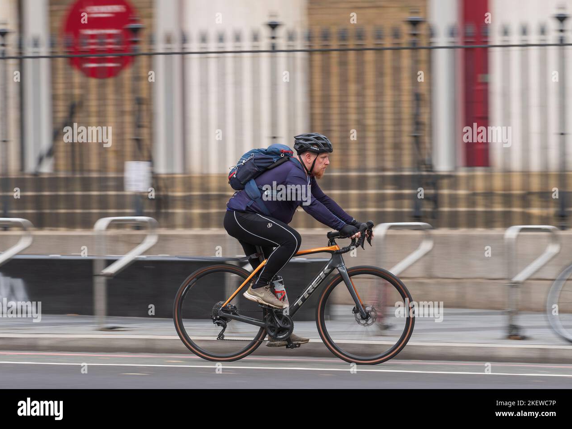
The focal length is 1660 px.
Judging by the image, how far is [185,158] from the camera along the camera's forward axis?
2070 centimetres

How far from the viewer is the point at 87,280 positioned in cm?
1728

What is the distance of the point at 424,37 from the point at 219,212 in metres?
4.07

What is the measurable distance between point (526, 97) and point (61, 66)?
681 centimetres

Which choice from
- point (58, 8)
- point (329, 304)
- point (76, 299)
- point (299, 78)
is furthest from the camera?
point (58, 8)

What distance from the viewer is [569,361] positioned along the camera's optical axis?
14265mm

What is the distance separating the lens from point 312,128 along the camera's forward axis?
2205 cm

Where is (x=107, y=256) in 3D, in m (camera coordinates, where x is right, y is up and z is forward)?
(-1.80, -0.43, 16.70)

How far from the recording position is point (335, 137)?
67.6 ft

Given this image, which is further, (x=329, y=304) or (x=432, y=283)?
(x=432, y=283)

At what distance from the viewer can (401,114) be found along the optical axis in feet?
66.0

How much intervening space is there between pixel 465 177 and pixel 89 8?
905 centimetres

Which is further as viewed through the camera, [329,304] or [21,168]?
[21,168]

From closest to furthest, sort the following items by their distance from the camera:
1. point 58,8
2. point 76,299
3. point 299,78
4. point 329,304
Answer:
point 329,304
point 76,299
point 299,78
point 58,8

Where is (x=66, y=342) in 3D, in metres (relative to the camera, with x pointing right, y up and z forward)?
(-2.04, -1.19, 15.38)

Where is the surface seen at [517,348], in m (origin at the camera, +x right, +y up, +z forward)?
(2.00, -1.16, 14.34)

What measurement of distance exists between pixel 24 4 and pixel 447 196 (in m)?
9.72

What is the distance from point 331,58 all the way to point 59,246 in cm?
420

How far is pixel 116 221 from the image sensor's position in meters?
16.3

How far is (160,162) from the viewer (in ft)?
68.9

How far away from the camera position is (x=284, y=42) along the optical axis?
21.0 metres

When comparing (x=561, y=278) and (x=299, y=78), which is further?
(x=299, y=78)

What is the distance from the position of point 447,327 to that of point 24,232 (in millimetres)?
4492
